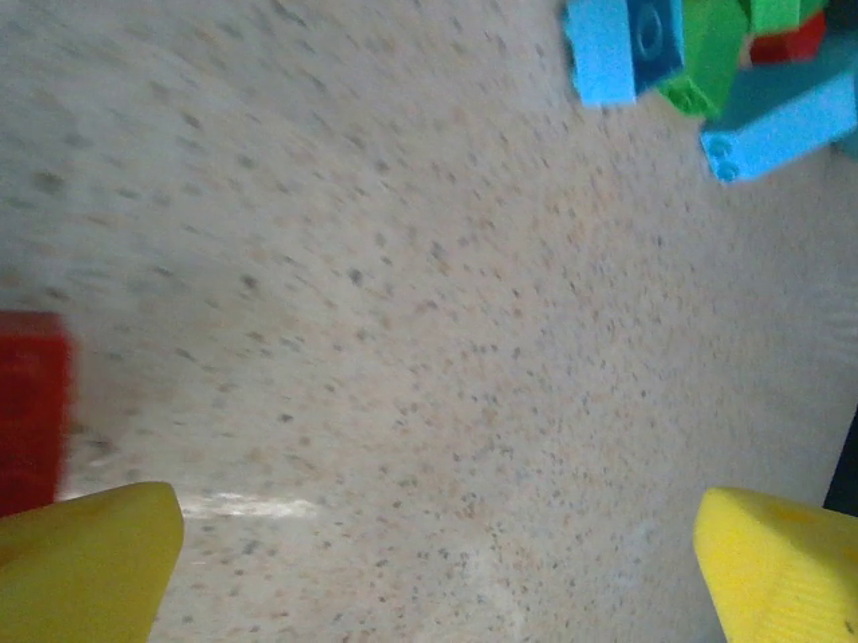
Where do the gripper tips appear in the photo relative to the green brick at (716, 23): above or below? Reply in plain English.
The gripper tips appear below the green brick at (716, 23) in the photo.
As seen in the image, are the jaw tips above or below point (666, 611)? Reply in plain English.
The jaw tips appear above point (666, 611) in the image.
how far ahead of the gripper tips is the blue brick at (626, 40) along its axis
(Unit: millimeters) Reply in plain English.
Approx. 102mm.
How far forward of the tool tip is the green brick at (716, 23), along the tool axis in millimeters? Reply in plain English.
Close to 155mm.
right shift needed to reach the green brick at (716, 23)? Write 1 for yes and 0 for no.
1
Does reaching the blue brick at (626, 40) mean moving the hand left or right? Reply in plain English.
Right, as far as I can tell.
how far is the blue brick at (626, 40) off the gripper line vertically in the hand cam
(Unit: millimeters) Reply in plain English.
I'd say 77mm up.
